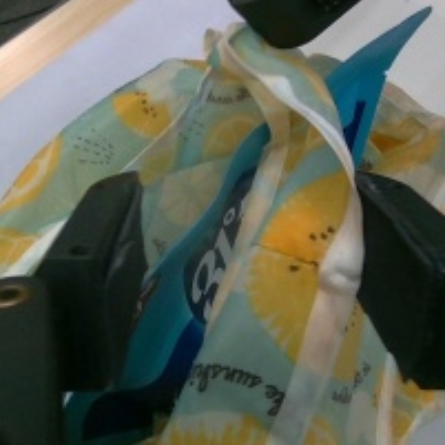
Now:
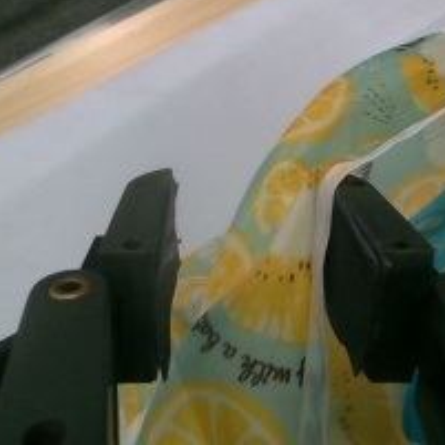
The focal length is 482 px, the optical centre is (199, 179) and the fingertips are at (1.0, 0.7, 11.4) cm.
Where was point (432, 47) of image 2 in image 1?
[148, 79]
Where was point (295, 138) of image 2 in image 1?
[3, 207]
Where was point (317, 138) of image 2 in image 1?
[27, 201]
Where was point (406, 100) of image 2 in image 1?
[125, 136]
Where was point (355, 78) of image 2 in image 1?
[69, 132]
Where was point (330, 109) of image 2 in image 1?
[37, 171]
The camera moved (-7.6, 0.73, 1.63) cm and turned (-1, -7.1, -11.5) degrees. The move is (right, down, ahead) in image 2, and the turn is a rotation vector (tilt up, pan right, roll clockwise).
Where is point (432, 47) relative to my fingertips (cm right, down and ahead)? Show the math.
In image 1: (148, 79)
Lens distortion: small
Without the rotation = (148, 79) rotated by (1, 7.1, 11.5) degrees = (229, 68)
Shift in x = 229 - 432 = -203 px
Pixels from centre = 229 - 199 = 30 px
Depth = (focal length · move right - pixels from centre · move ahead) / shift = (482 · (-7.6) - 30 · 1.63) / (-203) = (-3663.2 - 48.9) / (-203) = -3712.1 / (-203) = 18.3 cm
Right of the camera = (x - centre x) · depth / focal length = (432 - 199) · 18.3 / 482 = 8.8 cm
Down from the camera = (y - centre y) · depth / focal length = (47 - 179) · 18.3 / 482 = -5.0 cm
From the fingertips = (right, down, depth) - fingertips = (8.8, -5.0, 18.3) - (1.0, 0.7, 11.4) = (7.8, -5.7, 6.9) cm
Between the fingers? no
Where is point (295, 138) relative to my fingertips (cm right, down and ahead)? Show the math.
In image 1: (3, 207)
Lens distortion: small
Without the rotation = (3, 207) rotated by (1, 7.1, 11.5) degrees = (69, 165)
Shift in x = 69 - 295 = -226 px
Pixels from centre = 69 - 199 = -130 px
Depth = (focal length · move right - pixels from centre · move ahead) / shift = (482 · (-7.6) - (-130) · 1.63) / (-226) = (-3663.2 - (-211.9)) / (-226) = -3451.3 / (-226) = 15.3 cm
Right of the camera = (x - centre x) · depth / focal length = (295 - 199) · 15.3 / 482 = 3.0 cm
Down from the camera = (y - centre y) · depth / focal length = (138 - 179) · 15.3 / 482 = -1.3 cm
From the fingertips = (right, down, depth) - fingertips = (3.0, -1.3, 15.3) - (1.0, 0.7, 11.4) = (2.0, -2.0, 3.9) cm
Between the fingers? no
